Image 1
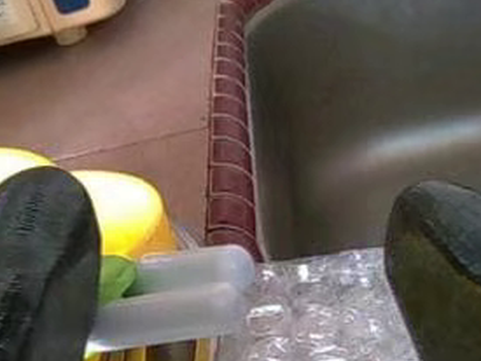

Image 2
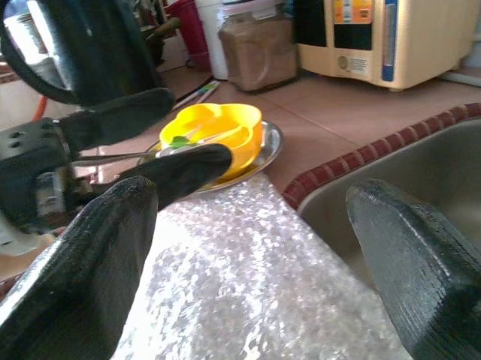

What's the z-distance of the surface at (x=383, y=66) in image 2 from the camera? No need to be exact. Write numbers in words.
thirty-eight centimetres
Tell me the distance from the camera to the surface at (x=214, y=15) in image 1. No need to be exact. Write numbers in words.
forty-one centimetres
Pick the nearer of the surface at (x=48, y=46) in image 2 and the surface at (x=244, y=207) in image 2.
the surface at (x=244, y=207) in image 2
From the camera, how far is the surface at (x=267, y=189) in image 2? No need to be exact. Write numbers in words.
twenty-five centimetres
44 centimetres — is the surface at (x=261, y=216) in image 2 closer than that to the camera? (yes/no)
yes
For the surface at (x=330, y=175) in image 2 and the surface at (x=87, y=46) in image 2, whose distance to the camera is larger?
the surface at (x=87, y=46) in image 2
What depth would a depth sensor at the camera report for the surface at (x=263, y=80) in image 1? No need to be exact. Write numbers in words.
forty centimetres
